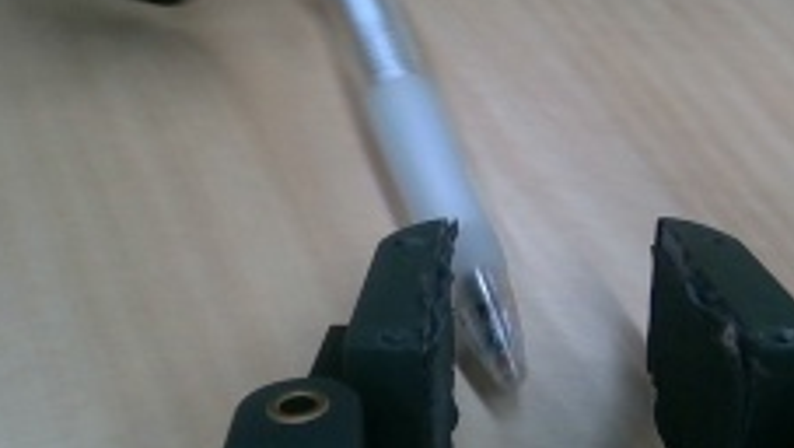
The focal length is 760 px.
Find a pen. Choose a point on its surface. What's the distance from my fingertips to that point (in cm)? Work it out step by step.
Where the fingertips would meet: at (551, 281), depth ≈ 11.2 cm
Pen: at (407, 124), depth ≈ 13.3 cm
Ahead = object depth − fingertip depth = 13.3 − 11.2 = 2.1 cm
Right of the fingertips ≈ -2.3 cm
Down from the fingertips ≈ -2.6 cm
Total distance = √(ahead² + right² + down²) = √(2.1² + (-2.3)² + (-2.6)²) = 4.1 cm
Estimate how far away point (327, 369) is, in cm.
7.8
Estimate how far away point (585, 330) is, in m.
0.114
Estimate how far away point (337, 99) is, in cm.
13.8
